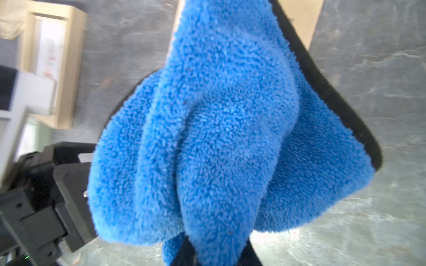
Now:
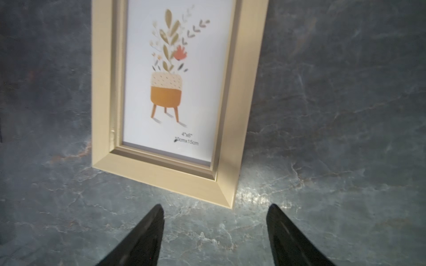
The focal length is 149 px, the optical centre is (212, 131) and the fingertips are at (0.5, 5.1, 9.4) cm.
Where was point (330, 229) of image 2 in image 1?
[338, 247]
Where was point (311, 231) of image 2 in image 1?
[320, 245]
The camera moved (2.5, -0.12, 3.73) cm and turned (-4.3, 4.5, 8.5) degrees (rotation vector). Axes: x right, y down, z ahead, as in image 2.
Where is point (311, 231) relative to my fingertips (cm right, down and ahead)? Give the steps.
In image 1: (320, 245)
Lens distortion: small, but non-square pixels can throw off triangulation
Depth ≈ 12.8 cm
Right of the camera ≈ 8.5 cm
Down from the camera ≈ 8.0 cm
From the fingertips = (right, down, depth) - fingertips = (8.5, 8.0, 12.8) - (0.5, 5.1, 9.4) = (8.0, 2.9, 3.4) cm
Between the fingers? no
